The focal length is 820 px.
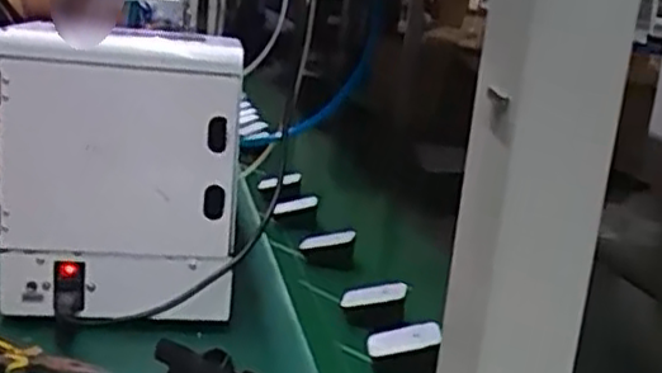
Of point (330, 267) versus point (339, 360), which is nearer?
point (339, 360)

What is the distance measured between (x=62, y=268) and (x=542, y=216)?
453 mm

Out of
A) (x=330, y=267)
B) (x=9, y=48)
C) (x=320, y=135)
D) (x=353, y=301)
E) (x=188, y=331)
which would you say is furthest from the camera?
(x=320, y=135)

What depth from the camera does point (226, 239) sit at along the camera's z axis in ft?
2.645

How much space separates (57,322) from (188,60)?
0.906 ft

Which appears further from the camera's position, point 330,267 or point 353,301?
point 330,267

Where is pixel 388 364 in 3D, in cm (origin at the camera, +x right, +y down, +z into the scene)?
(5.4, 16.7, 76.9)

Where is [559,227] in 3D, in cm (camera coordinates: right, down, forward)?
(20.7, 3.7, 73.7)

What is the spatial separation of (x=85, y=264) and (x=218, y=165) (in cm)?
15.7

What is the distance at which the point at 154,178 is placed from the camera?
813mm

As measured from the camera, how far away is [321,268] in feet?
3.592

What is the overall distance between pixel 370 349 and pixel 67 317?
29.0 cm

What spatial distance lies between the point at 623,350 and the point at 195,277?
1174 millimetres

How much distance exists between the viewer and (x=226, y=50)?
2.515 feet

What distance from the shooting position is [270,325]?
2.845ft

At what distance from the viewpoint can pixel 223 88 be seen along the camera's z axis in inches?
30.32

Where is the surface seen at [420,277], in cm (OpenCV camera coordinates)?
(22.4, 22.7, 205.2)

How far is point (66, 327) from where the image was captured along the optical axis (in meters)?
0.782

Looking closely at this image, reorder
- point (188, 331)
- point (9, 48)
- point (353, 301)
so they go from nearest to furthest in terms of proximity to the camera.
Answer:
1. point (9, 48)
2. point (188, 331)
3. point (353, 301)

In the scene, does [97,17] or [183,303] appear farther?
[97,17]

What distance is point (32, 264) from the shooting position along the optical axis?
78.6cm

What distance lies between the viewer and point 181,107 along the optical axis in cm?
79.3

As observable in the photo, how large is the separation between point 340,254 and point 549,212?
1.289 ft
